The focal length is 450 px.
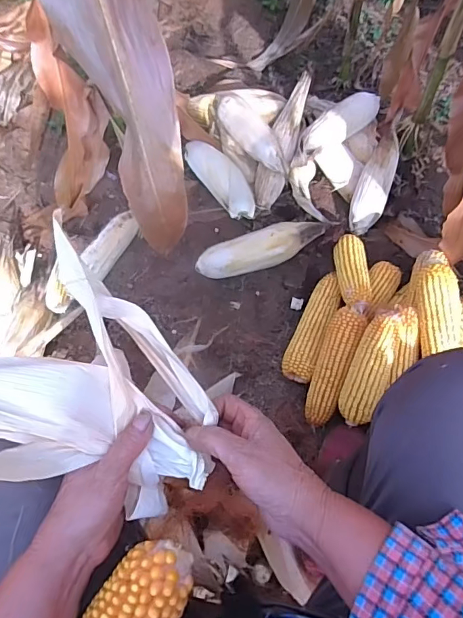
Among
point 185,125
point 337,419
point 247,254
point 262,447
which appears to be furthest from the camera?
point 185,125

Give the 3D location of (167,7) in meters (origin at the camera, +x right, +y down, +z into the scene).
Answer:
(-0.204, -0.960, 1.428)

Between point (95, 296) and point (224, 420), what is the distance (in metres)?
0.157

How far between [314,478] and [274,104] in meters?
0.920

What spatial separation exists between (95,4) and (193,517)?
0.570 metres

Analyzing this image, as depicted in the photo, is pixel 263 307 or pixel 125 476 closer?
pixel 125 476

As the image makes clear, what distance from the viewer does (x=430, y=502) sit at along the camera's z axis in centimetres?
37.8

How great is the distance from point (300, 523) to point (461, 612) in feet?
0.357

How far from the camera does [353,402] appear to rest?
739 millimetres

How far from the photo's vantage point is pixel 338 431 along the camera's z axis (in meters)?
0.784

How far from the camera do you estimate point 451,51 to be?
78.1 cm

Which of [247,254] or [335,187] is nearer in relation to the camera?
[247,254]

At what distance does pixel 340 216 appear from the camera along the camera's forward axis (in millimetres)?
1010

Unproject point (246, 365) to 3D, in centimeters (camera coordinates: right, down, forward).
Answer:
(3.0, 11.0, 87.1)

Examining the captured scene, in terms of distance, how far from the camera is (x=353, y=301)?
78.9 cm

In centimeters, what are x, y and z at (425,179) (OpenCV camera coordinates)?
(43.7, -29.2, 100.9)

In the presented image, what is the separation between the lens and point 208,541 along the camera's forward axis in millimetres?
543

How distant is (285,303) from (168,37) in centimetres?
98.9

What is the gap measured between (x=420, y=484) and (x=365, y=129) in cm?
86.2

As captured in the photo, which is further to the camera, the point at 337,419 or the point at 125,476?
the point at 337,419

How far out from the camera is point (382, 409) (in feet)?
1.506

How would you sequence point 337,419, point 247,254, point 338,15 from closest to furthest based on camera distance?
point 337,419
point 247,254
point 338,15

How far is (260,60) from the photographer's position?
1.281 meters
